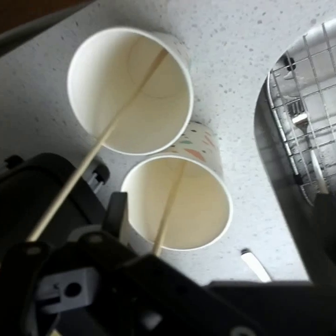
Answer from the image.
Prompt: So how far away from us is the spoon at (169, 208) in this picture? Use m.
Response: 0.298 m.

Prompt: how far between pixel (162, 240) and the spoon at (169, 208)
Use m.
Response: 0.029 m.

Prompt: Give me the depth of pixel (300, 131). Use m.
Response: 0.574 m.

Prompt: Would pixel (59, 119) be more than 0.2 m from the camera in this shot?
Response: Yes.

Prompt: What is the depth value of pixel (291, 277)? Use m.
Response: 0.421 m.

